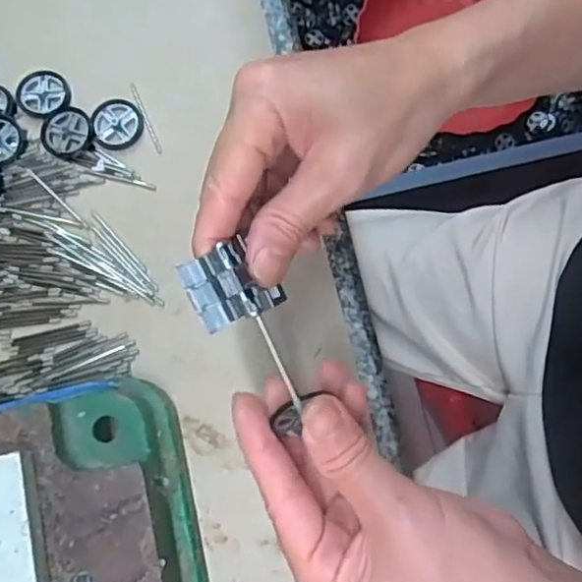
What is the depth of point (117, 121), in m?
0.342
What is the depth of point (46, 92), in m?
0.349
